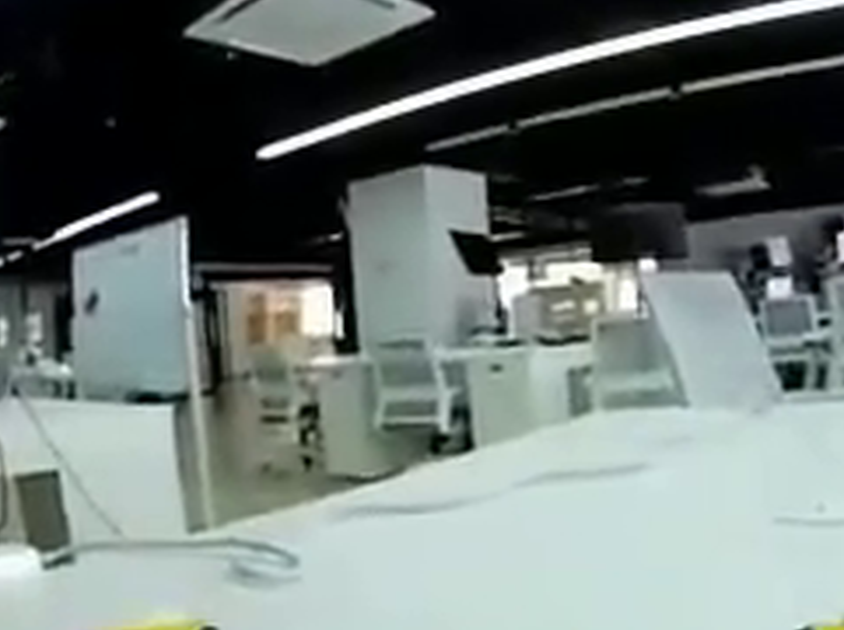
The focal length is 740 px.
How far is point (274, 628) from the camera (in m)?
0.384
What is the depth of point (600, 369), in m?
3.906
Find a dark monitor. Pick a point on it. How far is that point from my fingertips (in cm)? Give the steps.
Where the fingertips would meet: pixel (566, 603), depth ≈ 12.8 cm
Dark monitor: pixel (642, 229), depth ≈ 455.0 cm
Forward = object depth − fingertip depth = 455.0 − 12.8 = 442.2 cm
Right of the fingertips ≈ 84.8 cm
Down from the fingertips ≈ -52.0 cm
Distance = √(forward² + right² + down²) = √(442.2² + 84.8² + (-52.0)²) = 453.3 cm
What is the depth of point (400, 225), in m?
4.925
